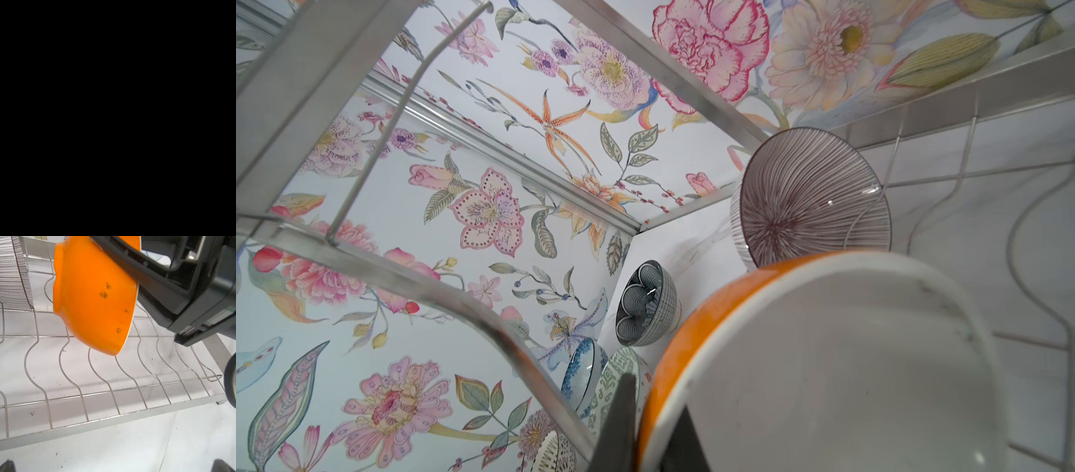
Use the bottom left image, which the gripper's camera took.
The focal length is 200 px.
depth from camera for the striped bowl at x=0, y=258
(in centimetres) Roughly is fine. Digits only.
20
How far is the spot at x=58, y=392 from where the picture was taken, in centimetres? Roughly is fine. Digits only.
26
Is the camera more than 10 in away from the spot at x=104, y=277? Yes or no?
no
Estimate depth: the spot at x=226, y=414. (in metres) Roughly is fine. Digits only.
0.35
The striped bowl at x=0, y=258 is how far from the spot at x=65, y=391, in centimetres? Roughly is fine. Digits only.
16
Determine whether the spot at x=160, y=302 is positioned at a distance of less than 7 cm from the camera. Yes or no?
no
